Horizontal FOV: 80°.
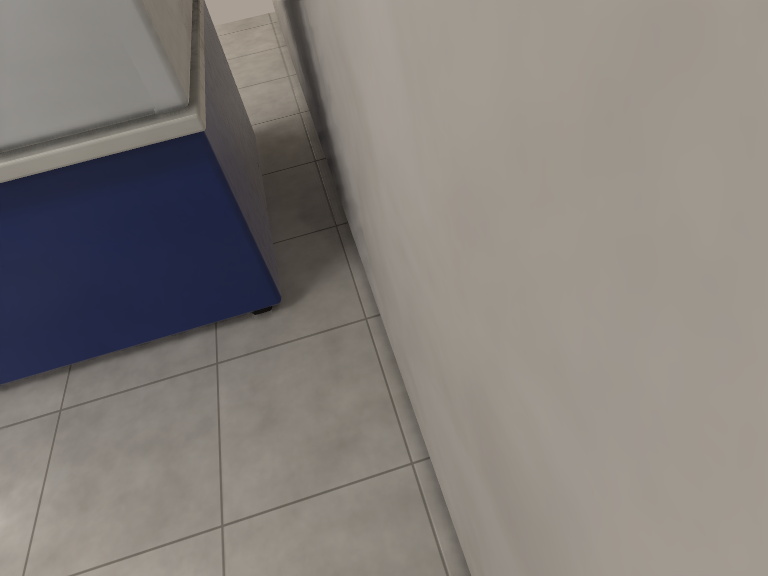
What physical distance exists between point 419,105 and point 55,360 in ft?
6.24

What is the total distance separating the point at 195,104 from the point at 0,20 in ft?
1.34

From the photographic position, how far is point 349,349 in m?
1.73

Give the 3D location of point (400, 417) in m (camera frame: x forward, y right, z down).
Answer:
(1.527, 0.055, 0.434)

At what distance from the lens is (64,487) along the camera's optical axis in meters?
1.52

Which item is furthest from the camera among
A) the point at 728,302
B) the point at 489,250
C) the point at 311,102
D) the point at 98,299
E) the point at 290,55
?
the point at 290,55

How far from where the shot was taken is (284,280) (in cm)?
201.3

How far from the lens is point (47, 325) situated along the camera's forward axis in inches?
63.15

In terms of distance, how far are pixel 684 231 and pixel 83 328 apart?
6.338ft

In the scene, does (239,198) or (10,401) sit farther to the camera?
(10,401)

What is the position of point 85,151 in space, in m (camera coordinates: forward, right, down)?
(1.174, -0.769, -0.352)

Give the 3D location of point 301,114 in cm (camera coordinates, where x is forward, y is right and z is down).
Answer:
(298.0, -53.9, -113.4)

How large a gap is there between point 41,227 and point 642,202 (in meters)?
1.62

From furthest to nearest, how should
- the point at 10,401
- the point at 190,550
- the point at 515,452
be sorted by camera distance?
the point at 10,401 → the point at 190,550 → the point at 515,452

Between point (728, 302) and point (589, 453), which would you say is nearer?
point (728, 302)

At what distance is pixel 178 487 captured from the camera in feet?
4.82

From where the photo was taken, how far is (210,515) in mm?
1398

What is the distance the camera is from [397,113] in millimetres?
485

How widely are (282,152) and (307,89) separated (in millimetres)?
455

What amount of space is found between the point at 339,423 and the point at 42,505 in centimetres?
99.7

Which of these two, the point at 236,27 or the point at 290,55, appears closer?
the point at 290,55

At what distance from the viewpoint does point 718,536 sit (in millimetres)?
168

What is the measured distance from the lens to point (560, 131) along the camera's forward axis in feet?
0.63
